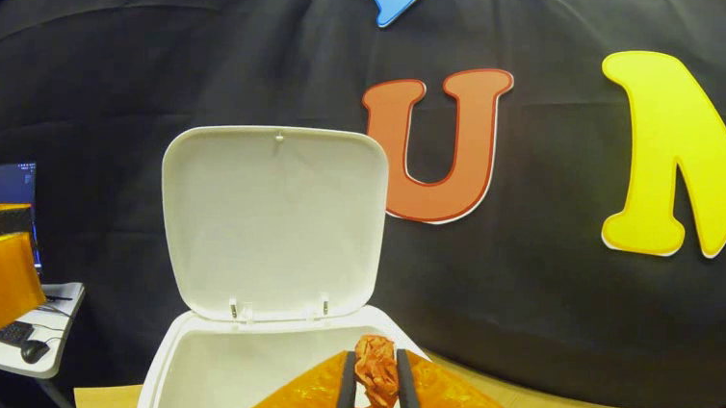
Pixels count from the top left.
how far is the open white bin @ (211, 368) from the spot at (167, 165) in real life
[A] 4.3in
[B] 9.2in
B
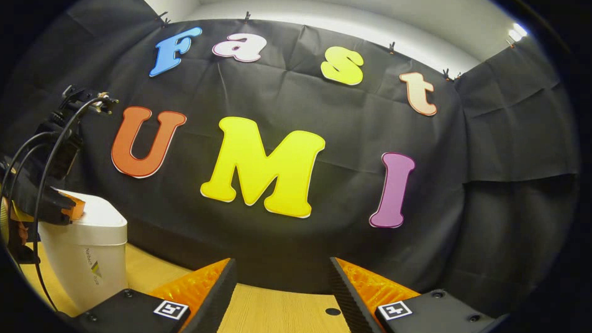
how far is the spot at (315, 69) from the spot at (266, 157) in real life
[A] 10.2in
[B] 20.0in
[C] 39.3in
B
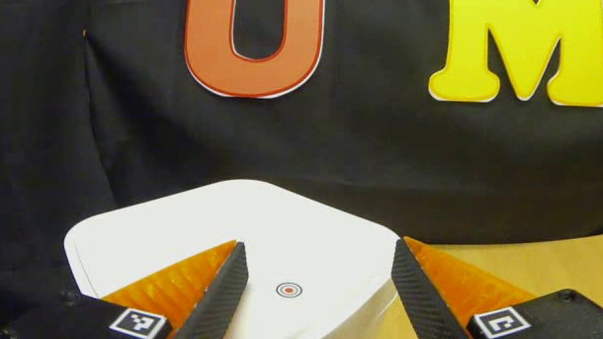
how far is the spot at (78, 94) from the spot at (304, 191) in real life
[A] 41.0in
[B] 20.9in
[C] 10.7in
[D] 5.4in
B
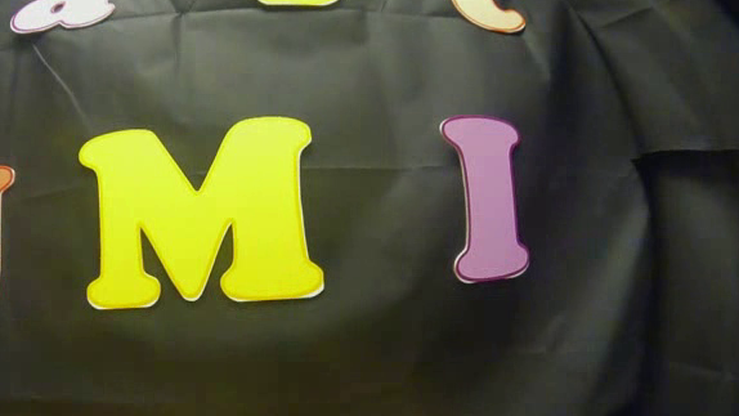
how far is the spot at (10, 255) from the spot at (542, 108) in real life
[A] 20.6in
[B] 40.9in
B
